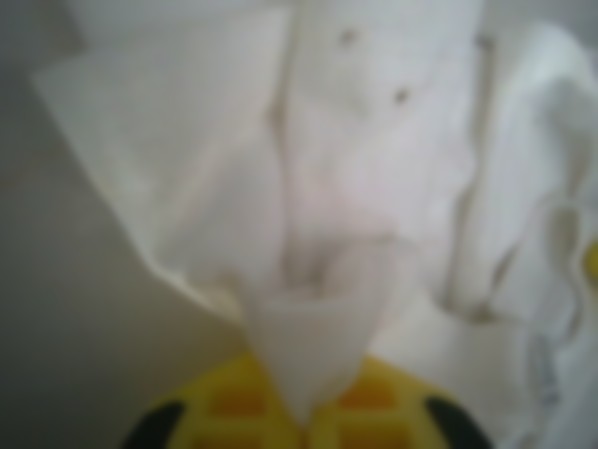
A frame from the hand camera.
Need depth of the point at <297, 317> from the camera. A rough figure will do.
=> 7cm
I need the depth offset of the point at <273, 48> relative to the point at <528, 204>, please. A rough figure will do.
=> -6cm
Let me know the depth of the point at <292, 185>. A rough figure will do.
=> 8cm
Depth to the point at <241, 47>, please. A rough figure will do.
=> 7cm
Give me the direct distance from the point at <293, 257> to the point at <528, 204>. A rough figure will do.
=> 10cm
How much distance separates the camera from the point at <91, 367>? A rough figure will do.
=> 7cm
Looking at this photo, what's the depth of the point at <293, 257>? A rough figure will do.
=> 9cm
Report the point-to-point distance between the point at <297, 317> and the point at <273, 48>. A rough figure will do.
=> 6cm
